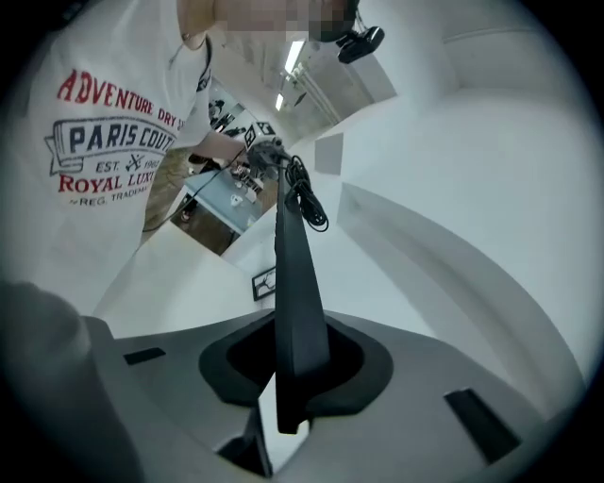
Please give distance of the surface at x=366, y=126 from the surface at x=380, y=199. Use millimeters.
395
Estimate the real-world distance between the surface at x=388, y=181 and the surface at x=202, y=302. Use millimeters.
812
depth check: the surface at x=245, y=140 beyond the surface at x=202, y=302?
nope
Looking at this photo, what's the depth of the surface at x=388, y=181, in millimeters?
443
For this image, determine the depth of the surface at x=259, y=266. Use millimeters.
777
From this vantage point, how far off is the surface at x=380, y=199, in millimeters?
445
